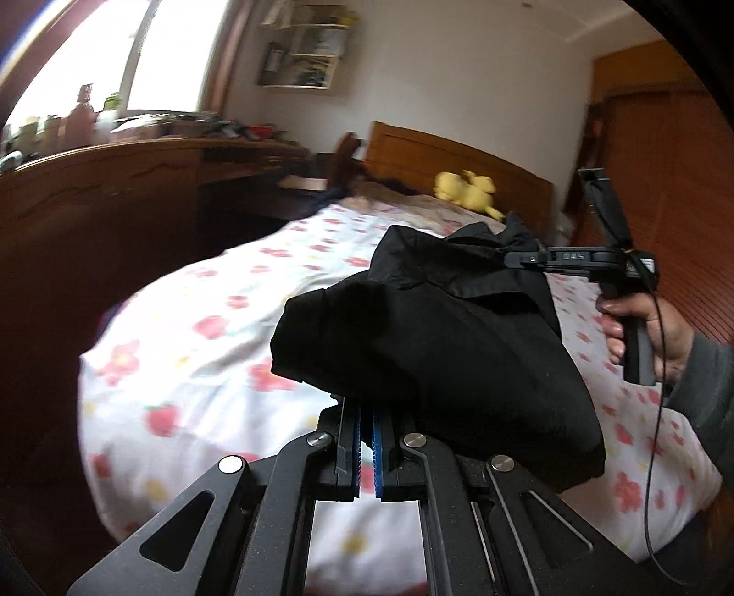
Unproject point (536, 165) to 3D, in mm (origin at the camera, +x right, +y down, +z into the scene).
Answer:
(1262, -1064, 1653)

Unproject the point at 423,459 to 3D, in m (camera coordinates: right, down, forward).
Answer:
(0.016, 0.042, 0.072)

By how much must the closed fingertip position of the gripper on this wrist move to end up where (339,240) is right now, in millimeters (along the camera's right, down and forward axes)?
(-72, -222, 633)

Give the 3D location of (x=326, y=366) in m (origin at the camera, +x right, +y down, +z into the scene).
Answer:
(-0.013, 0.020, 0.097)

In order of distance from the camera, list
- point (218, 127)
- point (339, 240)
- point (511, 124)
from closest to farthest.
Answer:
1. point (339, 240)
2. point (218, 127)
3. point (511, 124)

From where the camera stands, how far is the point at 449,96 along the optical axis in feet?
5.140

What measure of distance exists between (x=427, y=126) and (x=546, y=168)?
3.106 ft

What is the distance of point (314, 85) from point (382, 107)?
21.28 inches

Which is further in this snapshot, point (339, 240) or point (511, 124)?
point (511, 124)

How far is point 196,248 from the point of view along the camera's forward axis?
0.816m

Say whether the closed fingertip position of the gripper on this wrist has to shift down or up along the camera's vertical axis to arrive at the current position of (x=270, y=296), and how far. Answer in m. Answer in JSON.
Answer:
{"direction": "up", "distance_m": 0.054}

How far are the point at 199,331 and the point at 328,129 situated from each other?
6.730 ft

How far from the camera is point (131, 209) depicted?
49.1 centimetres

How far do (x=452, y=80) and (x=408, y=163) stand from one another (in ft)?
2.535

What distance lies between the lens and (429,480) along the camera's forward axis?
0.063 metres

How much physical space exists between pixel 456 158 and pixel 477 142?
0.212m

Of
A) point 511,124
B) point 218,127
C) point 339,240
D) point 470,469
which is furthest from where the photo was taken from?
point 511,124

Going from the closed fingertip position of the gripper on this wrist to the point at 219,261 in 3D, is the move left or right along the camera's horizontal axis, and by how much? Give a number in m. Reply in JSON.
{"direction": "left", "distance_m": 0.269}

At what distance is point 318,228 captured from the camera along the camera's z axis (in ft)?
2.787

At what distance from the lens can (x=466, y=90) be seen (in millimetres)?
1513

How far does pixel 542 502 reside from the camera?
1.94 inches

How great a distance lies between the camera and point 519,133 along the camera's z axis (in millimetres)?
1576

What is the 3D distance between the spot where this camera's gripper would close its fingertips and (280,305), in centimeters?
29.7

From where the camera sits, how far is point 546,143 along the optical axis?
1551mm

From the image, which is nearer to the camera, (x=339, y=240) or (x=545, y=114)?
(x=339, y=240)

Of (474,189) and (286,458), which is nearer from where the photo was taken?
(286,458)

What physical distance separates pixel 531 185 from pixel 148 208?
227.5 cm
